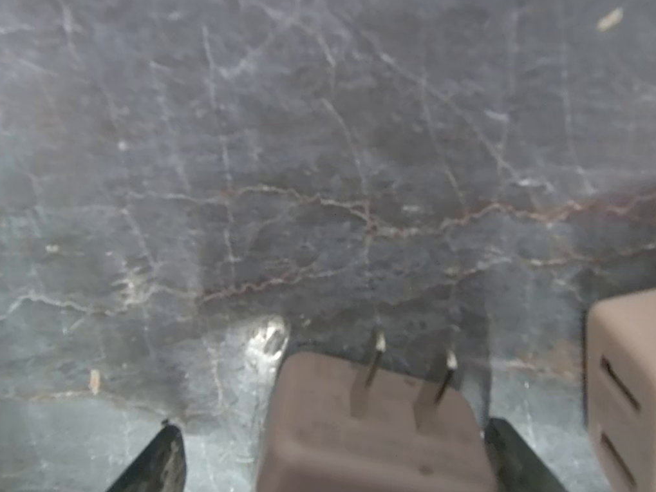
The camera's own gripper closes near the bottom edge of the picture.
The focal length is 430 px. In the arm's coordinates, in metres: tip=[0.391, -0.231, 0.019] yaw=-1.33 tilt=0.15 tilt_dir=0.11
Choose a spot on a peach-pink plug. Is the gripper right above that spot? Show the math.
Peach-pink plug: at (371, 460)
Where the gripper would land: (325, 465)
Offset right in the picture ≈ 0.007 m
Offset up in the picture ≈ 0.020 m
Picture right, in the arm's axes = (cos(yaw), sin(yaw)) = (cos(-1.33), sin(-1.33)) = (0.238, -0.971)
Picture up, in the arm's axes = (-sin(yaw), cos(yaw)) = (0.971, 0.238)
Move = offset right × picture right + offset up × picture up = 0.007 × (0.238, -0.971) + 0.020 × (0.971, 0.238) = (0.021, -0.002) m
Goal = tip + move = (0.391, -0.231) + (0.021, -0.002) = (0.412, -0.233) m
Distance to move = √(0.021² + (-0.002)²) = 0.021 m
Lined up (within 0.02 m)? 0.021 ≥ 0.02, so no
